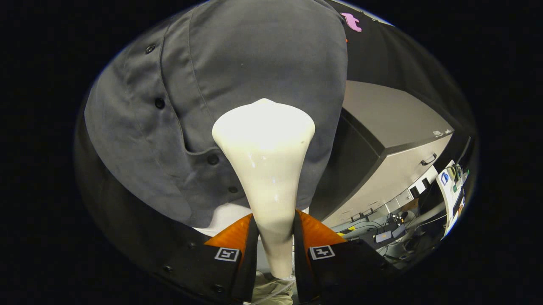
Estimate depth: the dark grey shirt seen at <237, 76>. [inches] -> 4.6 in
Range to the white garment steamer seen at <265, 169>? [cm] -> 11.5 cm
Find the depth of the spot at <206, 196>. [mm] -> 222 mm
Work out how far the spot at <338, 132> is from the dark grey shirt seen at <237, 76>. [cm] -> 18.5 cm
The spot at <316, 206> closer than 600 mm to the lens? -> Yes
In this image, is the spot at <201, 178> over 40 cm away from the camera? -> No
